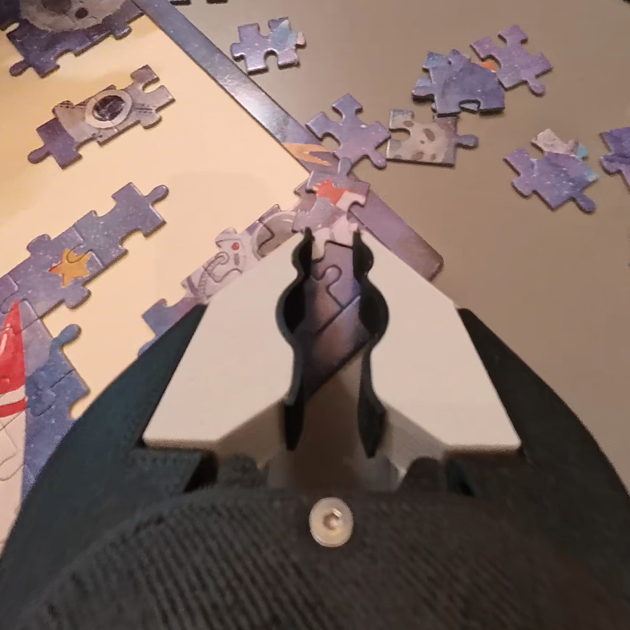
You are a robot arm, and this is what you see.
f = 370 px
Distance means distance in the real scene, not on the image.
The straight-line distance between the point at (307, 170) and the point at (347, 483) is 12.7 cm.
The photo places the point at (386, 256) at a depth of 11.2 cm.
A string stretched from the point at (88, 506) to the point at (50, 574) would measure 0.8 cm.
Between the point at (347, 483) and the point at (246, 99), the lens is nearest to the point at (347, 483).
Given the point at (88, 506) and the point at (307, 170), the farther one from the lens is the point at (307, 170).
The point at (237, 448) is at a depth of 6.9 cm.
